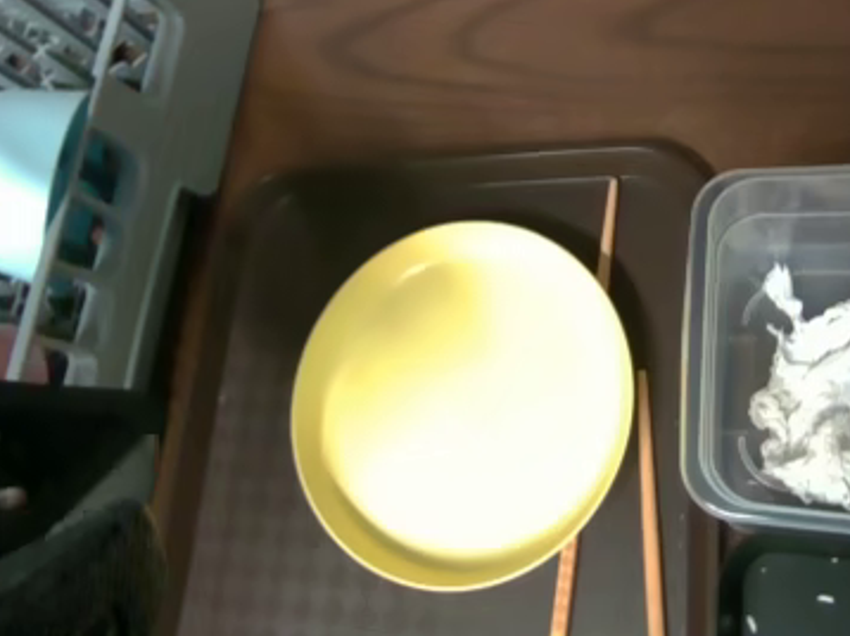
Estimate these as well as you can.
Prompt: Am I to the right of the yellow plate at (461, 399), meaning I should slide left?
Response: yes

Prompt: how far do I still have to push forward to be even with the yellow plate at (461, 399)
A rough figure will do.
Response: around 0.27 meters

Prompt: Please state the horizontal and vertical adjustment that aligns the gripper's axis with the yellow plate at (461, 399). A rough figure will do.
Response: 0.04 meters to the left, 0.15 meters down

